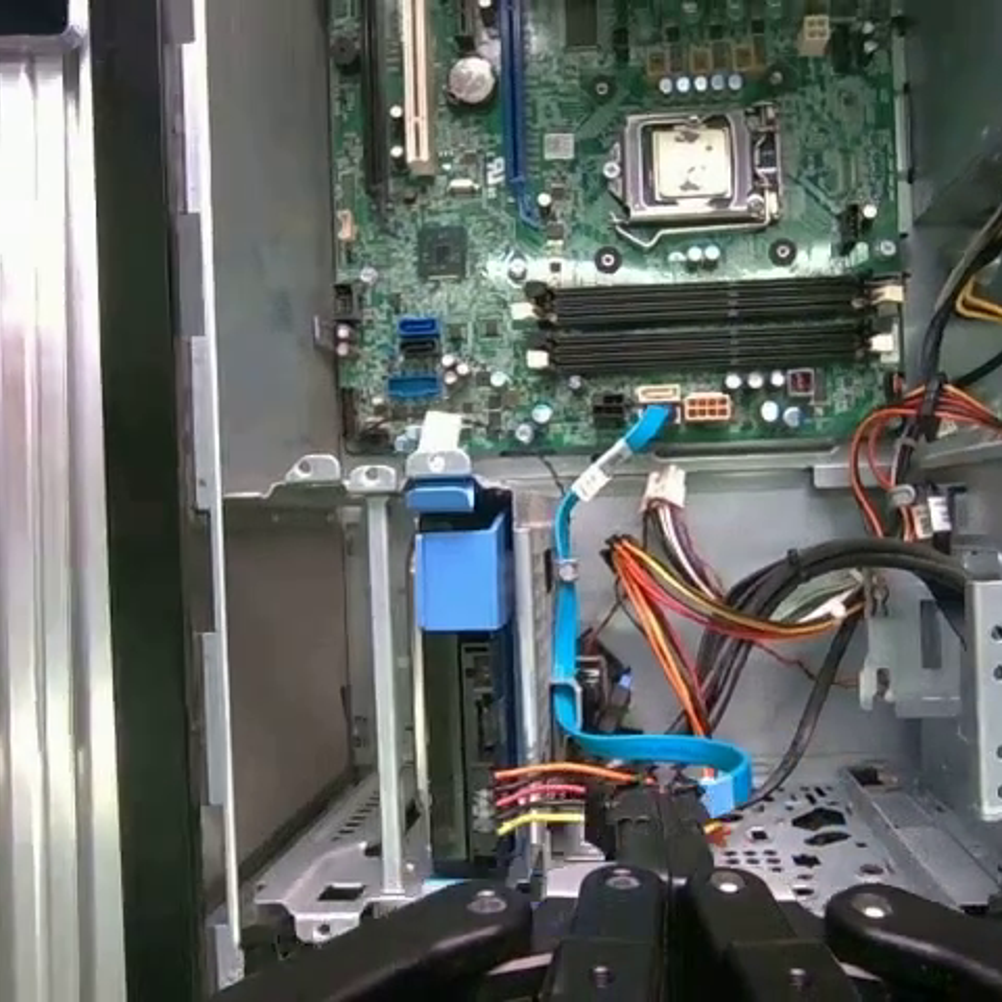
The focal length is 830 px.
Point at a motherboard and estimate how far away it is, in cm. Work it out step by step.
Location: (618, 207)
Endpoints: (337, 226), (898, 226)
Size in the image = 898 - 337 = 561 px
Real size ≈ 25.1 cm
Distance from the camera = focal length × real size / size in the image = 830 × 25.1 / 561 = 37.1 cm
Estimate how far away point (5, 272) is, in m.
0.40
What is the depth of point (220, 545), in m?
0.22
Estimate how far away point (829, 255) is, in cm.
36.5
